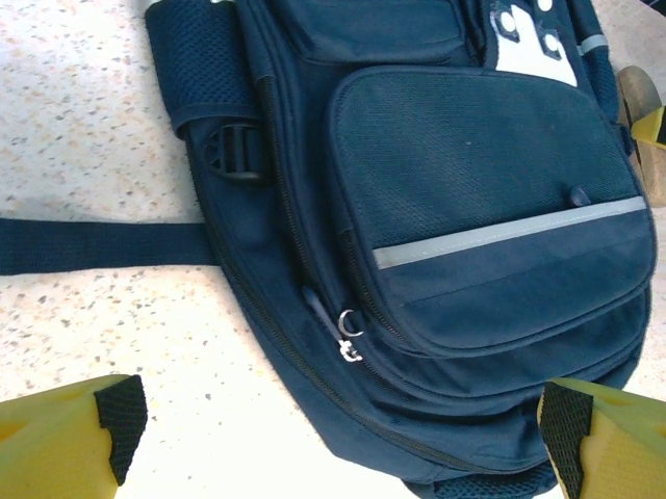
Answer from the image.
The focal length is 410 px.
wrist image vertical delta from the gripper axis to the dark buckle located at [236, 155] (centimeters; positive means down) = -2.2
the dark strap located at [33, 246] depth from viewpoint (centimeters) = 19.5
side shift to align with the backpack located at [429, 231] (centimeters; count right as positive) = +4.7
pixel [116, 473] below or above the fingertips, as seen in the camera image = below
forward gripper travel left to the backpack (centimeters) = 12.6
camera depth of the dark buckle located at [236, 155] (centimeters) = 21.4
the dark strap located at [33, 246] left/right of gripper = left
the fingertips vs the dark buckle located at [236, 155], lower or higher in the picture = lower
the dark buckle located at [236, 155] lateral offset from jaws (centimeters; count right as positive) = -5.3
